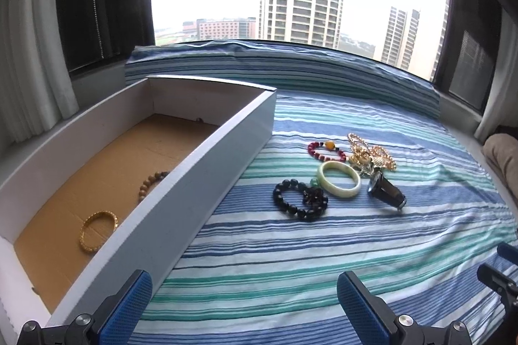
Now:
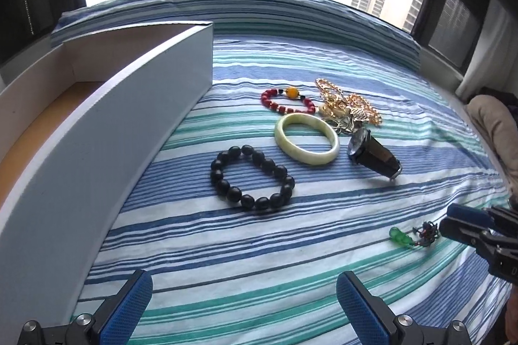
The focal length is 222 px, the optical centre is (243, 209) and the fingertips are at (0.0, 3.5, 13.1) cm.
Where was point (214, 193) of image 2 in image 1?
[278, 209]
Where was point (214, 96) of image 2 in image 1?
[274, 144]
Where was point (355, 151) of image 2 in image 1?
[371, 188]
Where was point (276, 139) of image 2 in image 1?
[318, 179]
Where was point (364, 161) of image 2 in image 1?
[378, 195]
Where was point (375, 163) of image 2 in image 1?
[386, 197]
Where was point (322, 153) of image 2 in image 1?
[348, 189]
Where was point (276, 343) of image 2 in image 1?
[314, 303]
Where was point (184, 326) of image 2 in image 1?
[254, 287]
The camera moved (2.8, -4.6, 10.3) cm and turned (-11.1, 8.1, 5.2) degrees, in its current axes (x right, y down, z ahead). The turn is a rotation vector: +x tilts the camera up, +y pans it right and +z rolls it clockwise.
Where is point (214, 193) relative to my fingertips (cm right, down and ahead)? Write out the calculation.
Match in image 1: (278, 209)
Lens distortion: small
Corrected for the turn = (278, 209) rotated by (11.1, -8.1, -5.2) degrees = (245, 164)
Disparity in x = 245 - 214 = 31 px
Pixels from centre = 245 - 243 = 2 px
Depth = (focal length * move right - pixels from centre * move ahead) / disparity = (222 * 2.8 - 2 * 10.3) / 31 = (621.6 - 20.6) / 31 = 601 / 31 = 19.4 cm
Right of the camera = (x - centre x) * depth / focal length = (214 - 243) * 19.4 / 222 = -2.5 cm
Down from the camera = (y - centre y) * depth / focal length = (193 - 209) * 19.4 / 222 = -1.4 cm
Offset = (right, down, depth) - fingertips = (-2.5, -1.4, 19.4) - (0.0, 3.5, 13.1) = (-2.5, -4.9, 6.3) cm
Would the fingertips close on that exact spot? no
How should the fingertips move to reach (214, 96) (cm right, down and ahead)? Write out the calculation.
Match in image 1: (274, 144)
Lens distortion: too large to triangulate
Depth ≈ 27.3 cm
Right of the camera ≈ -3.9 cm
Down from the camera ≈ -15.4 cm
Offset = (right, down, depth) - fingertips = (-3.9, -15.4, 27.3) - (0.0, 3.5, 13.1) = (-3.9, -18.9, 14.2) cm
Would the fingertips close on that exact spot? no
